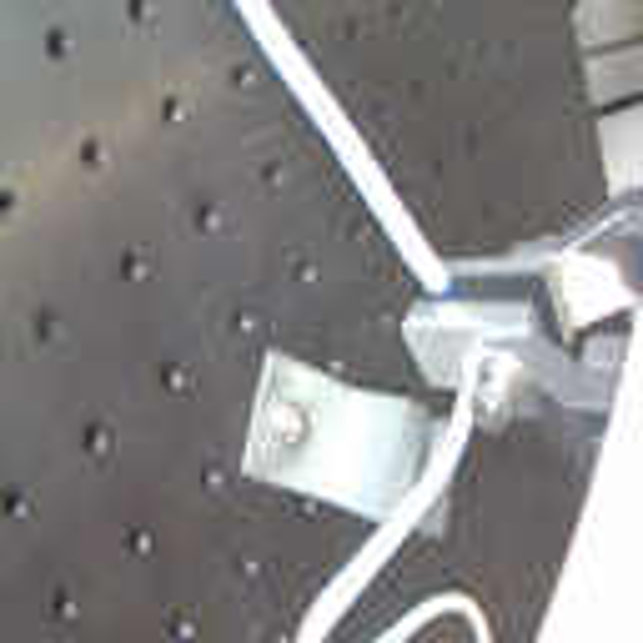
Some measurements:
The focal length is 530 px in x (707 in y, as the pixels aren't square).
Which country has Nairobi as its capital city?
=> Kenya
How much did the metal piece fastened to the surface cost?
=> Can't tell from the photo.
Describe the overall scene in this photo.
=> A dark surface covered in a regular grid of small holes fills most of the view, with a bent metal piece fixed to it. White cable-like strands run through the scene, and grey mechanical parts come in from the right. A plain white shape fills the lower right corner.
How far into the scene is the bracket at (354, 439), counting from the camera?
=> Looks like 6.5 inches.
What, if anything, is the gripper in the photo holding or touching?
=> The grey jaws at the right appear to be gripping or touching a white cable.
